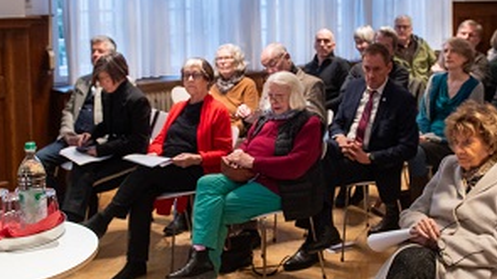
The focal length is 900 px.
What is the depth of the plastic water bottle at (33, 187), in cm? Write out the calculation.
Endpoints: (30, 141), (32, 224)
True span ≈ 25.1 cm
Span in the image = √((32 − 30)² + (224 − 141)²) = 83 px
Distance = focal length × true span / span in the image = 900 × 25.1 / 83 = 272.2 cm
